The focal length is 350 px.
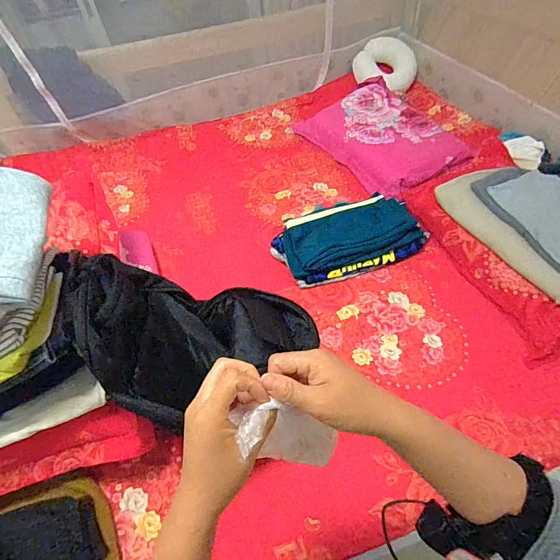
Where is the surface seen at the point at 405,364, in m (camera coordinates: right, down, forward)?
(0.315, 0.213, 0.886)

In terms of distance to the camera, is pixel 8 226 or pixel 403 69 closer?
pixel 8 226

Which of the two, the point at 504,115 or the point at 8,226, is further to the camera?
the point at 504,115

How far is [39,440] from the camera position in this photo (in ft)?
2.16

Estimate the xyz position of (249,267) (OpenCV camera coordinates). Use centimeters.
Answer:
(-9.7, -4.1, 113.3)

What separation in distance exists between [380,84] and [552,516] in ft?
5.50

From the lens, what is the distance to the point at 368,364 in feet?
2.95

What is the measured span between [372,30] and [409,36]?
0.22 meters

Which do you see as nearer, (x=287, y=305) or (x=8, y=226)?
(x=8, y=226)

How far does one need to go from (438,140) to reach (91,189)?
119.4cm

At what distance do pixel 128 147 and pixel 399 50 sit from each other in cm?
129.2

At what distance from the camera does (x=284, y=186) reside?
54.43 inches

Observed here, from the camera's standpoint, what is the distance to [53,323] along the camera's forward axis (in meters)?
0.57

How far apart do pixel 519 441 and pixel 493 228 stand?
566mm

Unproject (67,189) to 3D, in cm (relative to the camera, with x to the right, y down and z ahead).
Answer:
(-51.5, -21.8, 85.6)

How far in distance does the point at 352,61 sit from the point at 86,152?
4.079ft

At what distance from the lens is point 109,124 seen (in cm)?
155.7

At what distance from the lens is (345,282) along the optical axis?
1.07 metres

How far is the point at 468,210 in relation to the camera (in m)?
1.05

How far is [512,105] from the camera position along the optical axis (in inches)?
50.87

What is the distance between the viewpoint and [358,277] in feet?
3.50

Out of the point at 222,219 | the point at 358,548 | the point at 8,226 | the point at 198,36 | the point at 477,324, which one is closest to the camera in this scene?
the point at 8,226

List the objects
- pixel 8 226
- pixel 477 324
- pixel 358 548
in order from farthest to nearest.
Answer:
pixel 477 324
pixel 358 548
pixel 8 226
